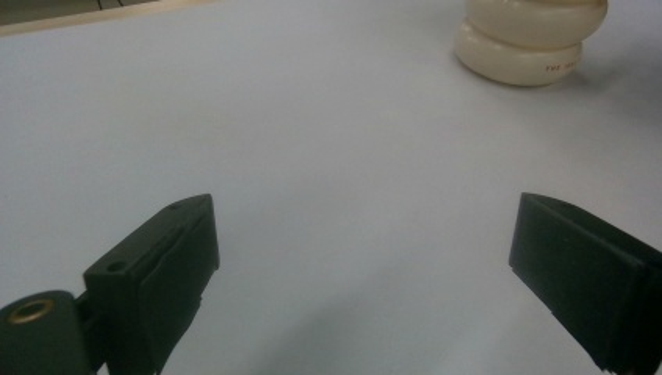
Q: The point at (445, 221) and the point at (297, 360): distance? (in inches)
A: 4.0 inches
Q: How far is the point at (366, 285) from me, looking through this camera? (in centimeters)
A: 15.5 centimeters
